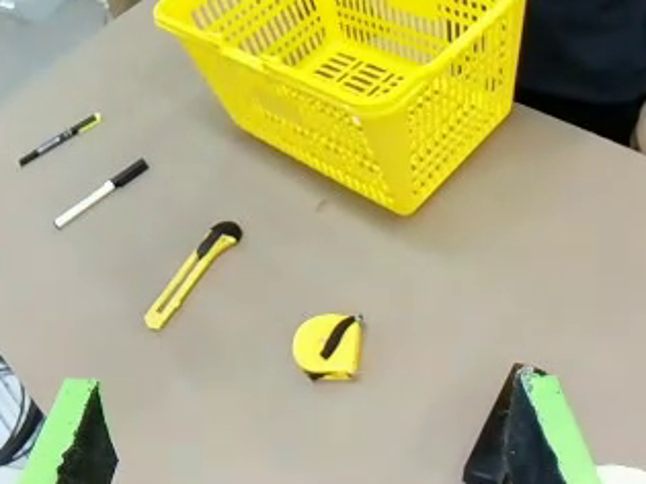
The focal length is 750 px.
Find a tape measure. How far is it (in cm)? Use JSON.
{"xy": [331, 345], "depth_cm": 64.1}
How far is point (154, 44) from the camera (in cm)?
112.1
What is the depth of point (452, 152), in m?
0.735
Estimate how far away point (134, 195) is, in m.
0.882
